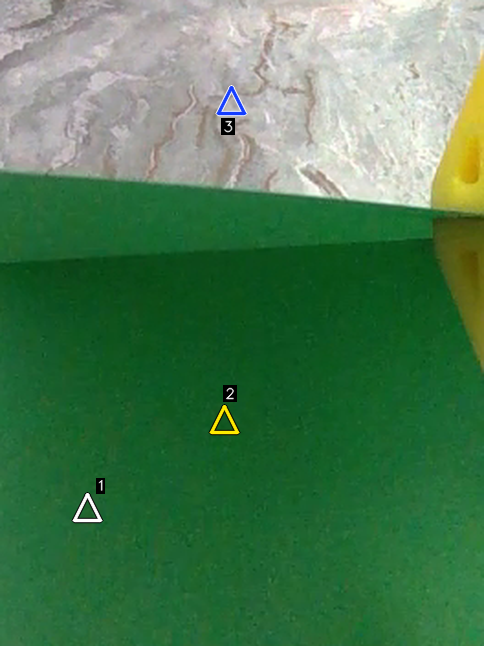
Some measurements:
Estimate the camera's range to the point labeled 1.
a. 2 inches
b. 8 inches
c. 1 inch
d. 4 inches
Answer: d
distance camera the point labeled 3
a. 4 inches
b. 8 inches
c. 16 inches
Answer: b
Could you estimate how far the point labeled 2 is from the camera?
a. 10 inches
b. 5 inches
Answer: b
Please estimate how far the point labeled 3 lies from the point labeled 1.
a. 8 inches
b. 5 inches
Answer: b
